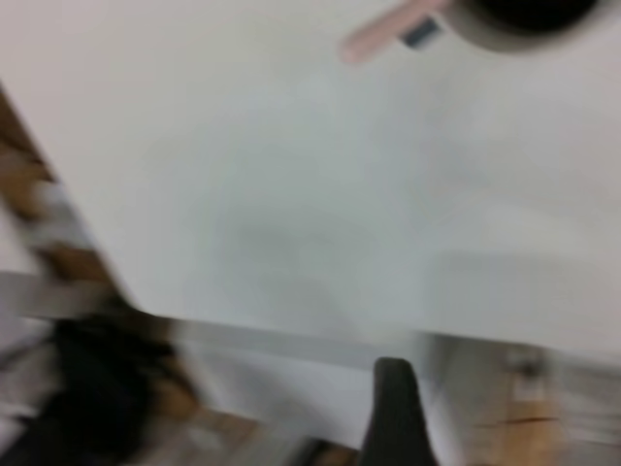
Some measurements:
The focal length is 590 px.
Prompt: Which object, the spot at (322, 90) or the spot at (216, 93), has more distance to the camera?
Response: spot at (216, 93)

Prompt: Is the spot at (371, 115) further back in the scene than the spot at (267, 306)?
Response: No

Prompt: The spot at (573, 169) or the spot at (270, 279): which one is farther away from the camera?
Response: spot at (270, 279)

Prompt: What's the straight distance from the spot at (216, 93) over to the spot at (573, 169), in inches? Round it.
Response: 11

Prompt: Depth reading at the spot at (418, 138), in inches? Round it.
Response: 16

